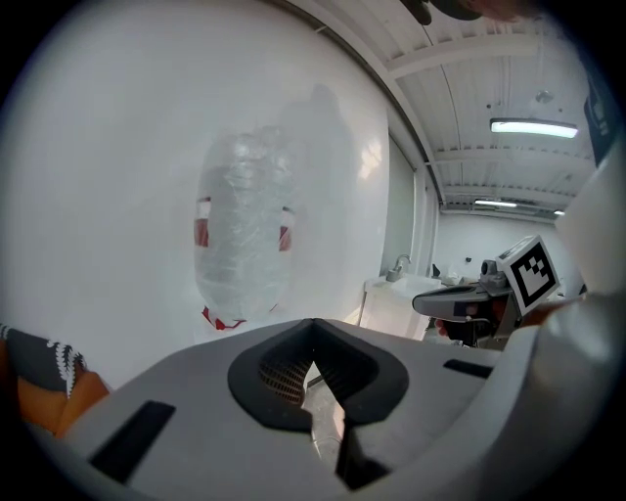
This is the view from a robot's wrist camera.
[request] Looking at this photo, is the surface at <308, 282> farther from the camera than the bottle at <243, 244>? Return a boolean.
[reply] True
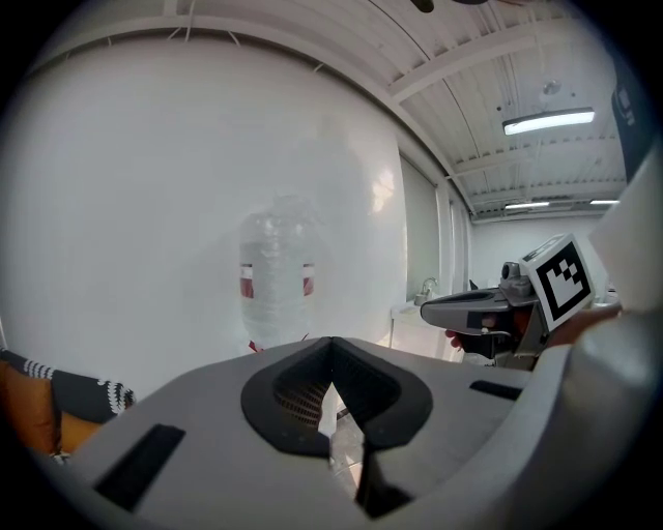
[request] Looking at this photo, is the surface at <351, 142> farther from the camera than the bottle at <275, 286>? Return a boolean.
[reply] True
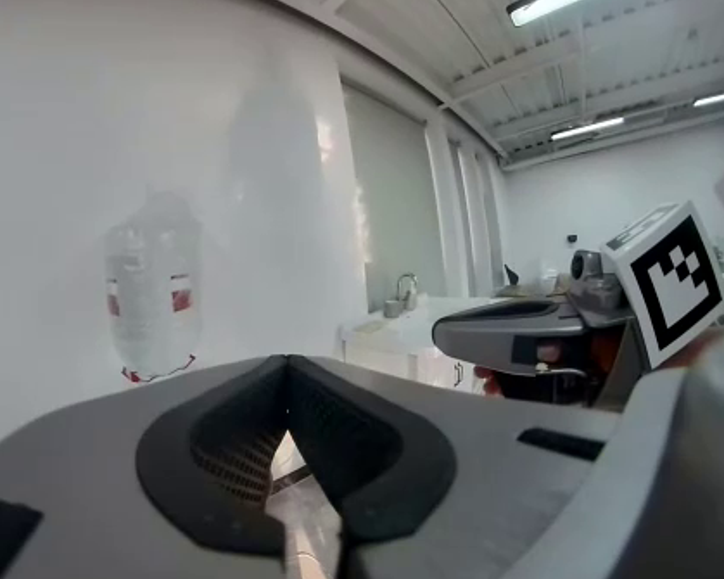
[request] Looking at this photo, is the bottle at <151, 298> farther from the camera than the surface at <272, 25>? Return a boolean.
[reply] False
